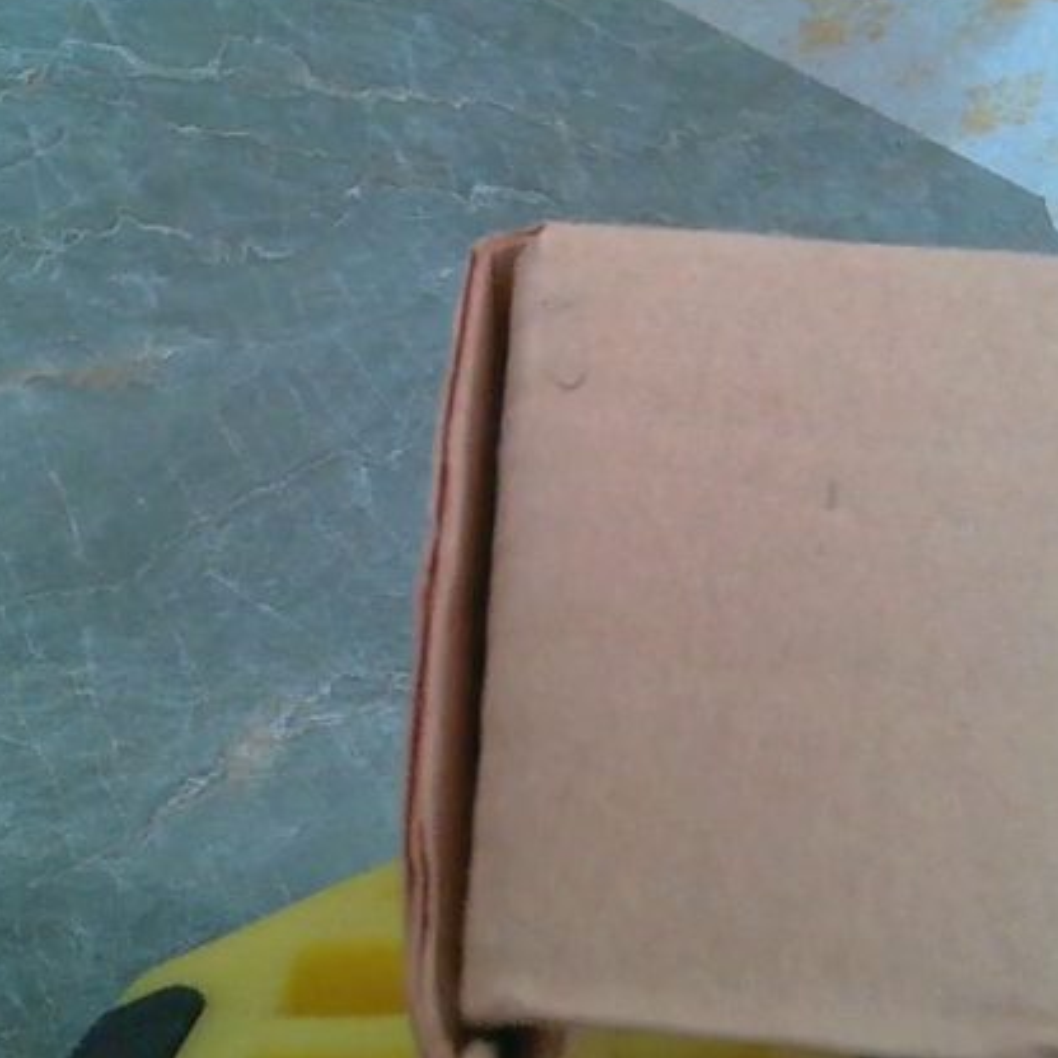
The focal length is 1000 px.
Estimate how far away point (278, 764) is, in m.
0.24
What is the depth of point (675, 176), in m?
0.42
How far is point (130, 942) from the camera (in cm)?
20.7
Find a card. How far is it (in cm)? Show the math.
Location: (896, 644)
Opposite edges: (864, 247), (864, 1054)
Size in pixels = 1054 - 247 = 807 px
Real size ~ 3.8 cm
Distance from the camera = focal length * real size / size in pixels = 1000 * 3.8 / 807 = 4.7 cm
